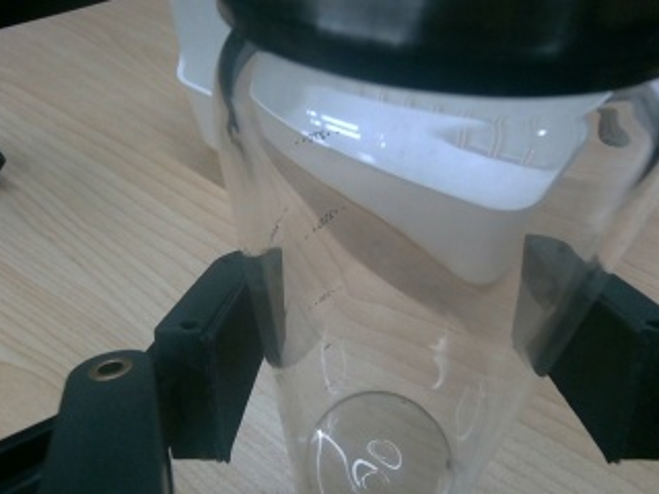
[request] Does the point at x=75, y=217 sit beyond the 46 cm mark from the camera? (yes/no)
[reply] no
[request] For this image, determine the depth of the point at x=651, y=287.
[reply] 20.7 cm
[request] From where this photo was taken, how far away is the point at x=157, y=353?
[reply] 7.0 cm
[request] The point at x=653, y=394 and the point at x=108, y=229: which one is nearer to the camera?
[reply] the point at x=653, y=394
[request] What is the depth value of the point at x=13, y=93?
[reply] 35.5 cm
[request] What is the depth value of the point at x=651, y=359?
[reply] 6.5 cm
